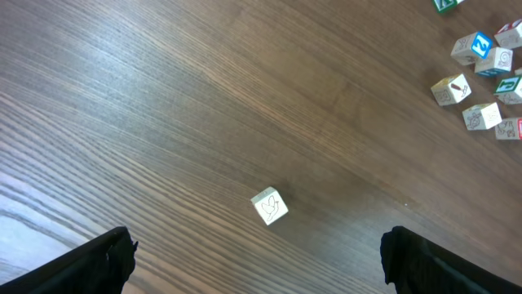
gripper has to go right for the pale wooden letter cube located at [450, 90]? Format: JSON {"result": true}
tcp to the pale wooden letter cube located at [450, 90] along the approach axis, how far
Report lengths in m. Format: JSON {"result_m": 0.284}
